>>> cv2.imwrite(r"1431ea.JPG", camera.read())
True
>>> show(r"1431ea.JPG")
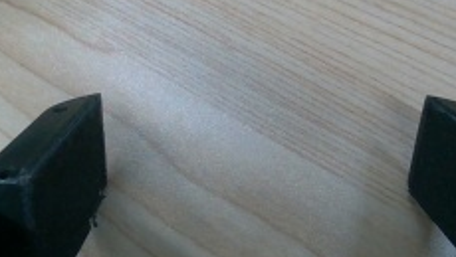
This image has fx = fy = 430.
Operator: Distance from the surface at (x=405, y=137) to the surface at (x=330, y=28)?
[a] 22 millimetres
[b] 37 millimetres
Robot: [b] 37 millimetres
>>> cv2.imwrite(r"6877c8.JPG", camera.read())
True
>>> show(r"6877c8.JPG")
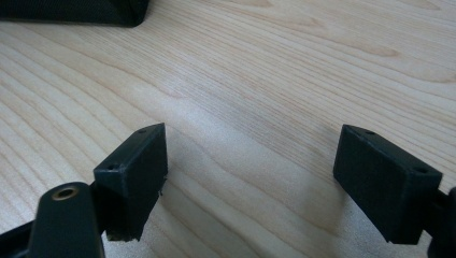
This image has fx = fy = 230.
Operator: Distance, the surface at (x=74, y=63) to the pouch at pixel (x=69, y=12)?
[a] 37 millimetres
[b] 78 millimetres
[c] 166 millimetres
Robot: [a] 37 millimetres
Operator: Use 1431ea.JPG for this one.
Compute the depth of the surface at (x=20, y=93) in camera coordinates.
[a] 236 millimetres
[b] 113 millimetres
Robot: [b] 113 millimetres
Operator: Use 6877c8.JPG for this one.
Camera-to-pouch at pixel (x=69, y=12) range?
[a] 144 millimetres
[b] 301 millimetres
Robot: [a] 144 millimetres
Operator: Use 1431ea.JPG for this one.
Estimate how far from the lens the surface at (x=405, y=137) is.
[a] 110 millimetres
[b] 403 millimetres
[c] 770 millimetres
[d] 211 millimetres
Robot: [a] 110 millimetres
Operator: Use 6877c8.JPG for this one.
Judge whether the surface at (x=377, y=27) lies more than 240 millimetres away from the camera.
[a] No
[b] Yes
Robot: [a] No
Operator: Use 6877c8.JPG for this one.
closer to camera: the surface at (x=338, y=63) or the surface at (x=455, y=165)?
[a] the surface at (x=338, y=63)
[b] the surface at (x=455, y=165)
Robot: [b] the surface at (x=455, y=165)
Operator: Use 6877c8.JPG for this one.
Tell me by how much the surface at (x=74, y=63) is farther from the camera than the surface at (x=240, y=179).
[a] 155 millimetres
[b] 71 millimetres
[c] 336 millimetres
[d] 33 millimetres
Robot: [d] 33 millimetres
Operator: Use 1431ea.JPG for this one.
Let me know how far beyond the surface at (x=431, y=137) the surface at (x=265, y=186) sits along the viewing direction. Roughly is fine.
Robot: 20 millimetres
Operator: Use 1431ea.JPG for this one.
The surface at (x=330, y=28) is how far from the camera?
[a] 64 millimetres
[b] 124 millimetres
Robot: [b] 124 millimetres
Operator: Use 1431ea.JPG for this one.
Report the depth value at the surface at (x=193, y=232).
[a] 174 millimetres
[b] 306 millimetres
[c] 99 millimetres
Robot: [c] 99 millimetres
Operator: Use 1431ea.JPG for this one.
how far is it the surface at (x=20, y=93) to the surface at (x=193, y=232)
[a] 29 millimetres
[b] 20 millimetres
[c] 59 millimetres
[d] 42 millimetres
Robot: [c] 59 millimetres
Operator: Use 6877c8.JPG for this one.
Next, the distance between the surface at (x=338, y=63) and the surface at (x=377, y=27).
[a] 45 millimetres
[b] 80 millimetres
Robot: [a] 45 millimetres
